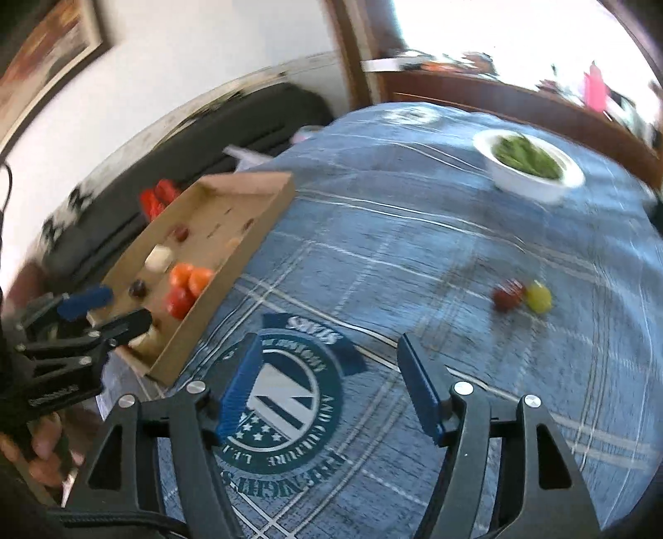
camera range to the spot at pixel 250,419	157 millimeters
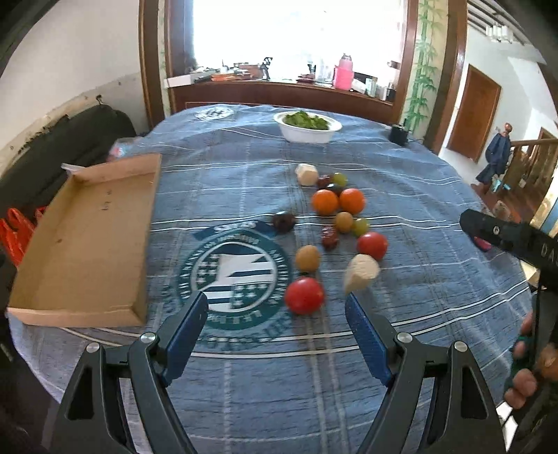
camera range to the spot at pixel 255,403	122 millimeters
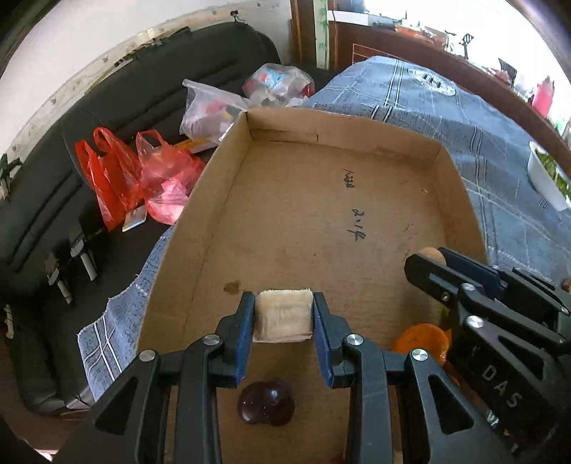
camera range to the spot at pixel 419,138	165 millimeters
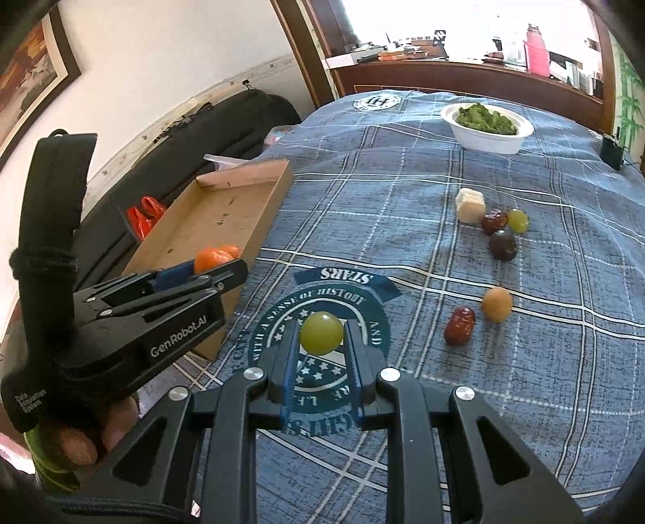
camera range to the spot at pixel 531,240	175 millimeters
